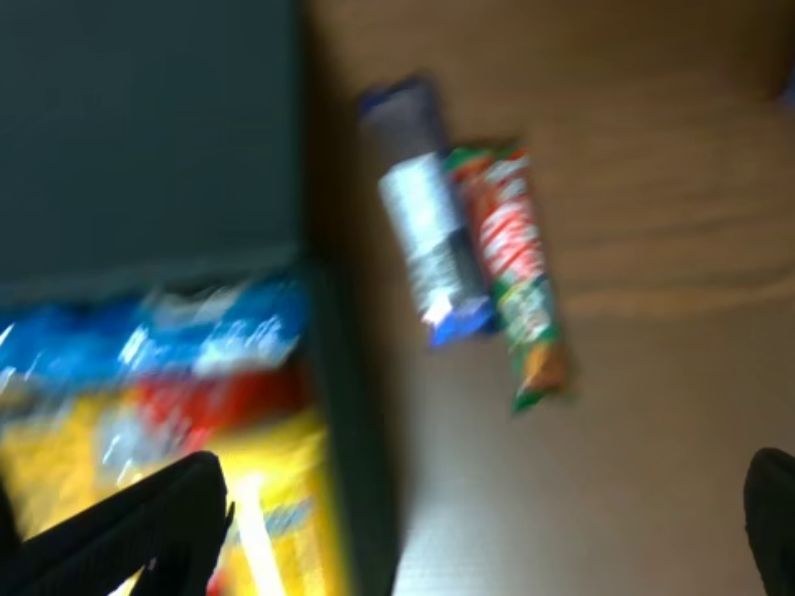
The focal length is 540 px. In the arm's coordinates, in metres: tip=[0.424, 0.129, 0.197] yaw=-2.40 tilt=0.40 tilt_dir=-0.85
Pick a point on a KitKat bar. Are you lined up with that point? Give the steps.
KitKat bar: at (489, 173)
Where the gripper would land: (477, 347)
Offset right in the picture: about 0.006 m
Offset up in the picture: about 0.094 m
Picture right, in the arm's axes = (cos(yaw), sin(yaw)) = (cos(-2.40), sin(-2.40)) = (-0.737, -0.675)
Picture up, in the arm's axes = (-sin(yaw), cos(yaw)) = (0.675, -0.737)
Move = offset right * picture right + offset up * picture up = 0.006 * (-0.737, -0.675) + 0.094 * (0.675, -0.737) = (0.059, -0.073) m
Target = tip + move = (0.424, 0.129) + (0.059, -0.073) = (0.483, 0.056) m
Length of the move = sqrt(0.059^2 + (-0.073)^2) = 0.094 m
Lined up (within 0.02 m)? 0.094 >= 0.02, so no
